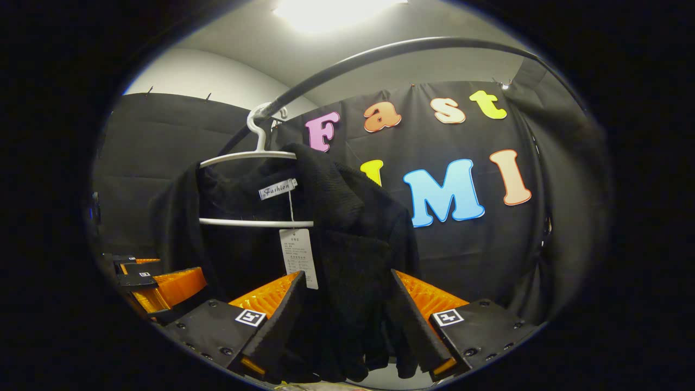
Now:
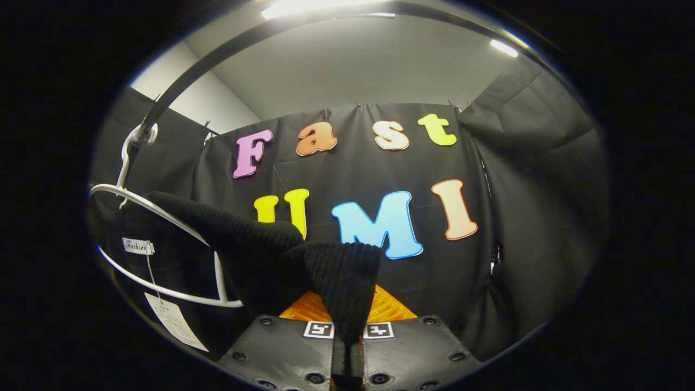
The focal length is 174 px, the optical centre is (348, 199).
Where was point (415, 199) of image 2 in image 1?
[476, 166]
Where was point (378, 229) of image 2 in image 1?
[445, 193]
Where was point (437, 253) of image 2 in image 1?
[497, 216]
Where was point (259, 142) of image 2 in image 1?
[328, 123]
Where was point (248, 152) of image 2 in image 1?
[319, 132]
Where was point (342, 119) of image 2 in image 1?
[401, 98]
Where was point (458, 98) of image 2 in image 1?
[500, 76]
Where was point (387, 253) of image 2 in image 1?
[454, 214]
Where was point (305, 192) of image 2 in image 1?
[379, 162]
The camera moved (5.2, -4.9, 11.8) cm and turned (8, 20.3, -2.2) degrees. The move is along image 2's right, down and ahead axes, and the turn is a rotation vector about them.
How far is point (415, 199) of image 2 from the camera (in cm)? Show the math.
In image 1: (476, 166)
Lens distortion: too large to triangulate
Depth by eye ≈ 72.7 cm
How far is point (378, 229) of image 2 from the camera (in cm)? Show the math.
In image 1: (445, 193)
Lens distortion: too large to triangulate
Depth by eye ≈ 71.1 cm
